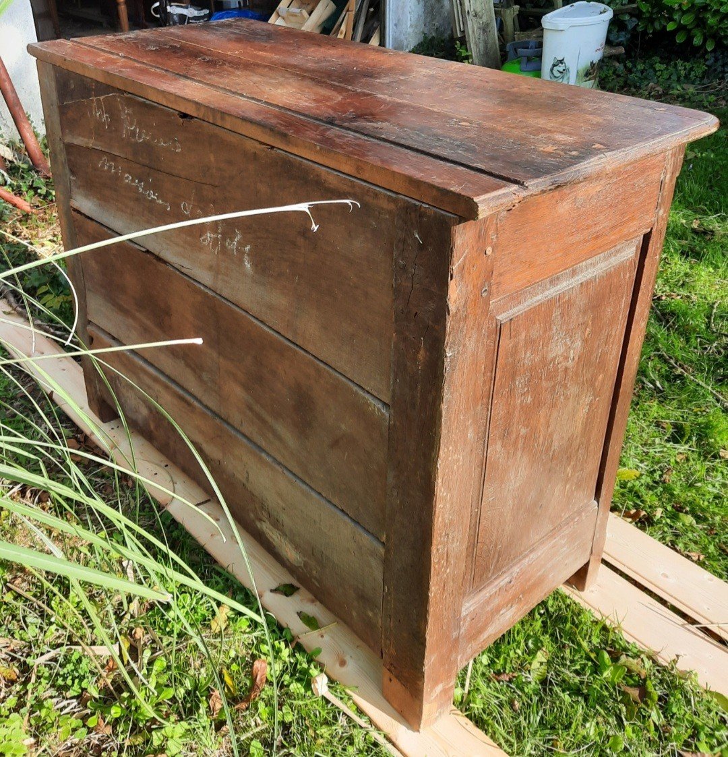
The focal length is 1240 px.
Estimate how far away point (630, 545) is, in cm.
254.0
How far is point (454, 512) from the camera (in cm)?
193.4
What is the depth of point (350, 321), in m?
1.939
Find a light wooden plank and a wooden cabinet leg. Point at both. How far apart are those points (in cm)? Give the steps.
Light wooden plank: pixel (655, 628), depth ≈ 234.5 cm
Wooden cabinet leg: pixel (421, 696), depth ≈ 207.6 cm
Offset in the image plane ≈ 46.0 cm
Depth offset = 234.5 - 207.6 = 26.9 cm
Distance = √(offset in the image plane² + depth offset²) = √(46.0² + 26.9²) = 53.3 cm
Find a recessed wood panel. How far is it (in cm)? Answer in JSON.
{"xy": [551, 403], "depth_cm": 203.7}
